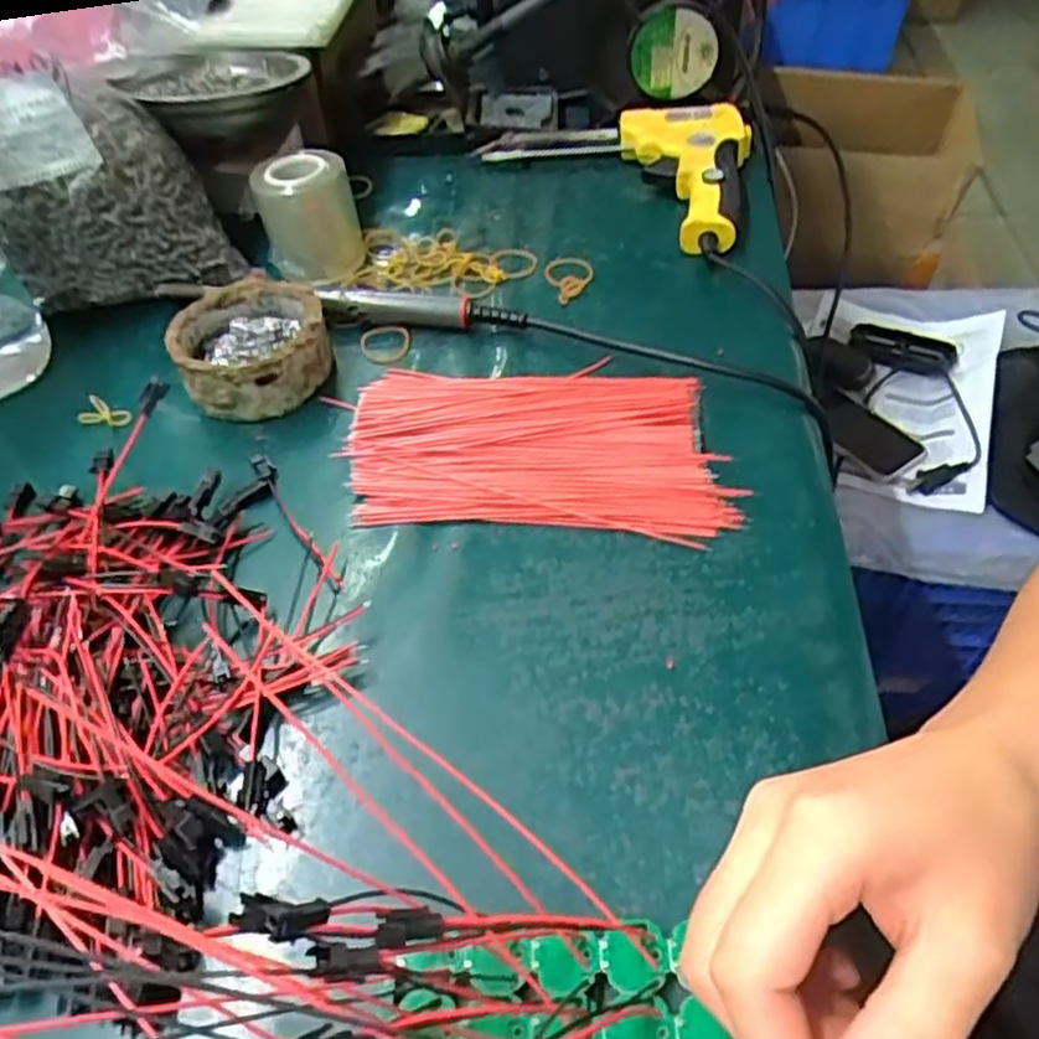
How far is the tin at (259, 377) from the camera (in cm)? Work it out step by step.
Edges: (165, 348), (332, 348)
True size ~ 9.4 cm
Size in the image = 332 - 165 = 167 px
Focal length ~ 820 px
Depth = focal length * true size / size in the image = 820 * 9.4 / 167 = 46.2 cm
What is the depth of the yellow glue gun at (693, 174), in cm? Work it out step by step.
Edges: (695, 105), (694, 256)
True size ~ 10.3 cm
Size in the image = sqrt((695 - 694)**2 + (256 - 105)**2) = 151 px
Depth = focal length * true size / size in the image = 820 * 10.3 / 151 = 55.9 cm
